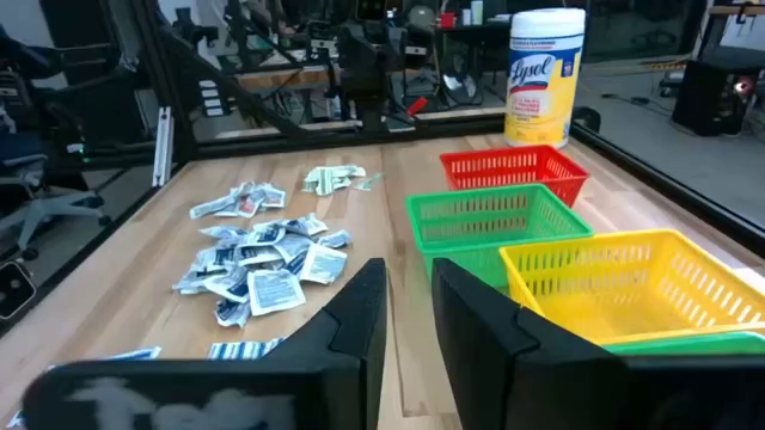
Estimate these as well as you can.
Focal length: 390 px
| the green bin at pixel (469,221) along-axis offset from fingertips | 31 cm |
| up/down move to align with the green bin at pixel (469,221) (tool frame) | Down by 10 cm |
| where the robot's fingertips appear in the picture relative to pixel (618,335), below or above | Above |
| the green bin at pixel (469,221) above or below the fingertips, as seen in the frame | Above |
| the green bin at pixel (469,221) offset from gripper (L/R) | Right by 9 cm |
